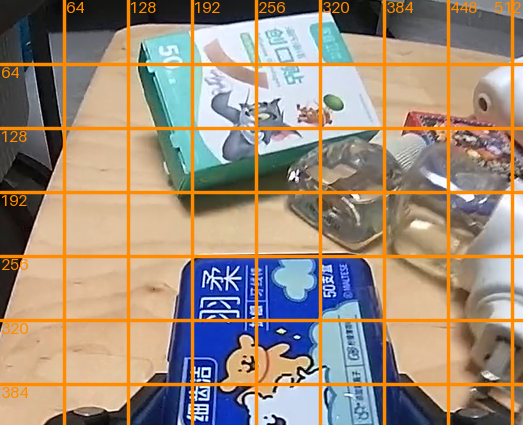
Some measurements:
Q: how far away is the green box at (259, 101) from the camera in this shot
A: 8.8 in
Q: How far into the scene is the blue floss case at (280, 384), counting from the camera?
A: 4.6 in
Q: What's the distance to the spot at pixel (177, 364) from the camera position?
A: 4.8 in
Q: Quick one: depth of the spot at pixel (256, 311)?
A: 5.2 in
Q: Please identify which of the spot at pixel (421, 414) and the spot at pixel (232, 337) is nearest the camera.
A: the spot at pixel (421, 414)
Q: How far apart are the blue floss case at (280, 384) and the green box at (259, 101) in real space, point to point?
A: 5.3 in
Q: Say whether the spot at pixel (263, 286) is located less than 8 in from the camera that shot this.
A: yes
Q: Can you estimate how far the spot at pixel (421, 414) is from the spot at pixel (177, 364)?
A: 2.2 in
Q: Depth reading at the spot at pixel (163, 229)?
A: 8.8 in
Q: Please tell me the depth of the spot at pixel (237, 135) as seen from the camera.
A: 8.5 in
